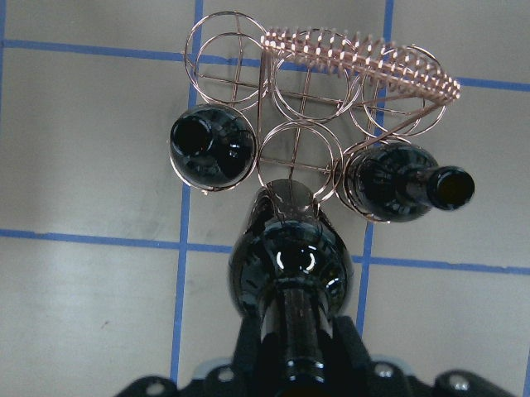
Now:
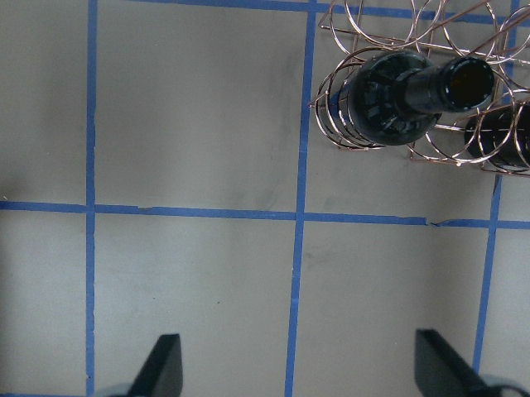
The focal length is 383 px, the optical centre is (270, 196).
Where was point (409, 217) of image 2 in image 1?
hidden
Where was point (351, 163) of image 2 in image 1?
[231, 199]
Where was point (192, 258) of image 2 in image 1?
[83, 281]
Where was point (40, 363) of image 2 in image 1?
out of view
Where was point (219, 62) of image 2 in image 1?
[111, 104]
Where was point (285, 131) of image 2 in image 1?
[170, 168]
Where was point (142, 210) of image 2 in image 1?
[38, 235]
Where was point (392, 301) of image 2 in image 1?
hidden
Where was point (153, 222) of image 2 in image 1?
[48, 247]
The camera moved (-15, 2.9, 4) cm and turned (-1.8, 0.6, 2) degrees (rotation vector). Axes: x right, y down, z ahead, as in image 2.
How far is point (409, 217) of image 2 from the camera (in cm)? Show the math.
Match in image 1: hidden, so can't triangulate
Estimated depth ≈ 45.9 cm
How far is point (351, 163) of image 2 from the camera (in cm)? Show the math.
Match in image 1: (231, 199)
Lens distortion: small
Corrected for the turn = (231, 199) rotated by (1.8, -0.6, -2) degrees = (227, 188)
Shift in x = 227 − 351 = -124 px
Pixels from centre = 227 − 270 = -43 px
Depth = (focal length × move right − pixels from centre × move ahead) / shift = (383 × (-15) − (-43) × 4) / (-124) = (-5745 − (-172)) / (-124) = -5573 / (-124) = 44.9 cm
